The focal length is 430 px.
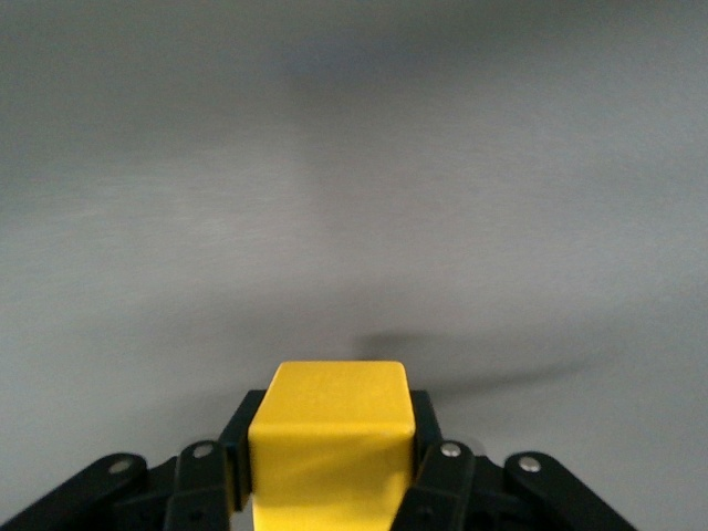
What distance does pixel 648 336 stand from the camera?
0.201m

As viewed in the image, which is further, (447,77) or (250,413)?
(447,77)

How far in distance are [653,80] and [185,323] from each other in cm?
24.4

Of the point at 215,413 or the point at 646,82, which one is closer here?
the point at 646,82

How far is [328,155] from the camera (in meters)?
0.199

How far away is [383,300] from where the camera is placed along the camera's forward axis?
20.6 centimetres

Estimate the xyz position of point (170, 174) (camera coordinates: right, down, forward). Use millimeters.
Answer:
(-89, -45, 205)

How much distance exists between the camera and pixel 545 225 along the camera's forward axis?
0.197m

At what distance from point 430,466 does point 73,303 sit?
198 millimetres

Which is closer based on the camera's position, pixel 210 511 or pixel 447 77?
pixel 210 511

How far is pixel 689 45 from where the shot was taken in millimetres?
184

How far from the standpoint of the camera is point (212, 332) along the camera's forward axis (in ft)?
0.701

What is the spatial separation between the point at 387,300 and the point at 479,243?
5.1 centimetres

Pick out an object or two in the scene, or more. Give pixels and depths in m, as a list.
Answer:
- block (331, 426): 0.127 m

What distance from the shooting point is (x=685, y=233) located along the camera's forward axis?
19.4cm

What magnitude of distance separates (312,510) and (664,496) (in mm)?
189

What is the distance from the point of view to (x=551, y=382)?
206 mm

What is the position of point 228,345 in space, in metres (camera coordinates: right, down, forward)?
(-0.064, 0.039, 0.214)
